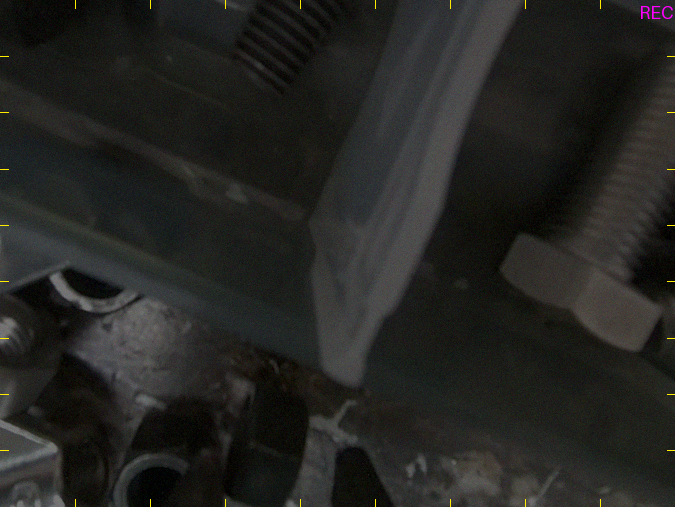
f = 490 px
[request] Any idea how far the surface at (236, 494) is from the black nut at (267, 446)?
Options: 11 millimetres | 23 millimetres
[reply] 11 millimetres
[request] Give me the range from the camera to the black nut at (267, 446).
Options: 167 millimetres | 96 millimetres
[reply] 96 millimetres
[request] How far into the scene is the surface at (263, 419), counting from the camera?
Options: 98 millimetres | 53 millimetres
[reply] 98 millimetres
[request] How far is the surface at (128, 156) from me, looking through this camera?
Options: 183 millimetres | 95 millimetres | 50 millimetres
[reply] 95 millimetres
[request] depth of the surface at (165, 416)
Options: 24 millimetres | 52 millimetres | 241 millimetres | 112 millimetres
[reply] 112 millimetres
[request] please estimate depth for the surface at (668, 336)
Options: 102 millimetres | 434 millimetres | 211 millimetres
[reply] 102 millimetres
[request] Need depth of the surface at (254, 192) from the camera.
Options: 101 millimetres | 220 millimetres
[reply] 101 millimetres
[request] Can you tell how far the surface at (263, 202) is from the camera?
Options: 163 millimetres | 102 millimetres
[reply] 102 millimetres
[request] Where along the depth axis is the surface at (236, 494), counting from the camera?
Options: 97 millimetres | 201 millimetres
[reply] 97 millimetres
